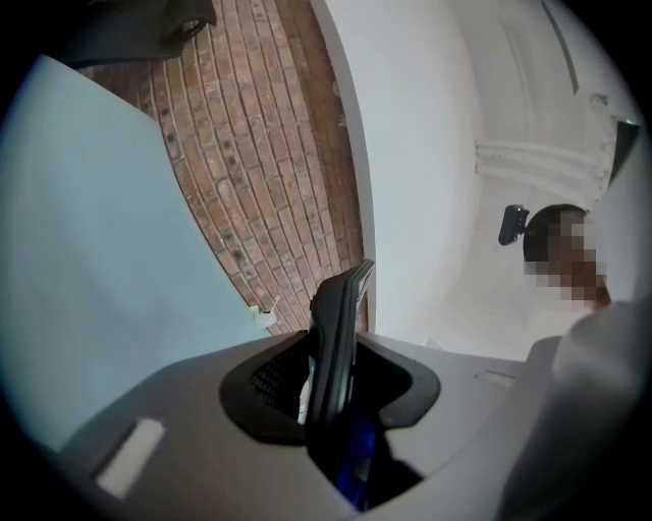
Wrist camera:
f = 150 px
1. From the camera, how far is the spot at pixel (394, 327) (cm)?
122.8 centimeters
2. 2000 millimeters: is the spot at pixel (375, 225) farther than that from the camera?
nope
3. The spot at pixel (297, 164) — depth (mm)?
553 millimeters
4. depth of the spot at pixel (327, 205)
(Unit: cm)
68.4 centimeters
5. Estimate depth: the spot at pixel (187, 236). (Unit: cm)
38.9 centimeters
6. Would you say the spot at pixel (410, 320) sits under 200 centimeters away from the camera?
yep
